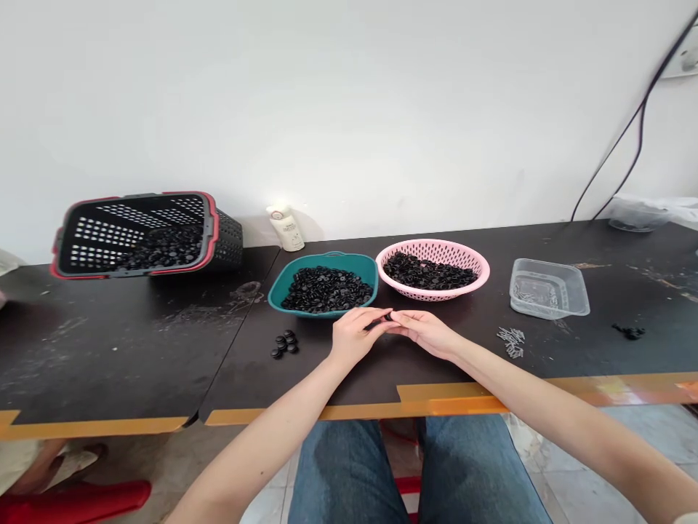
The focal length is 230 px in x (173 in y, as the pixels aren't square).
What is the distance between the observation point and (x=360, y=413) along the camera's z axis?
0.33 metres

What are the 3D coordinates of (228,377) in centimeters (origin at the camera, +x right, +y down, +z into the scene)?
(-20.5, 26.3, 40.6)

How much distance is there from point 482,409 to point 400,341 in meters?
0.17

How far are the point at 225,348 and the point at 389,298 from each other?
37.3cm

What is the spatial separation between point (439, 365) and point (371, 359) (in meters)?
0.12

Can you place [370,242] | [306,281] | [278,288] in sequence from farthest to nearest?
[370,242] > [306,281] > [278,288]

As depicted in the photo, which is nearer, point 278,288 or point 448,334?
point 448,334

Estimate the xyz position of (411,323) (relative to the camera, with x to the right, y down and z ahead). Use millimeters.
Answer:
(96, 125, 346)

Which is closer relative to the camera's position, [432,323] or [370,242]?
[432,323]

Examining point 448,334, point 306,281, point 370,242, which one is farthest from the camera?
point 370,242

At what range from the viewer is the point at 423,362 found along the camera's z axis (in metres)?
0.40

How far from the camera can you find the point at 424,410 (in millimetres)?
319

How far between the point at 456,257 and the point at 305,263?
0.37 metres

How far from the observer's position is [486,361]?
309 mm

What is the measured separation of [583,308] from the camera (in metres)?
0.37

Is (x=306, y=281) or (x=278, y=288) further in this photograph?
(x=306, y=281)

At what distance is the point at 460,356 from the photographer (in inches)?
12.77

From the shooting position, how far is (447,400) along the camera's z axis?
0.32 meters

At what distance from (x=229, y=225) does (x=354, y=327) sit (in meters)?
0.52

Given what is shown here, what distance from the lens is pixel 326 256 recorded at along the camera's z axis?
1.853ft

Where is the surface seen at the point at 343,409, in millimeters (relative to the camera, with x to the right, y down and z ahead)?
(-7, 287, 337)

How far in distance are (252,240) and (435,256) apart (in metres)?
0.59

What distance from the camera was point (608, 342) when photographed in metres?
0.37
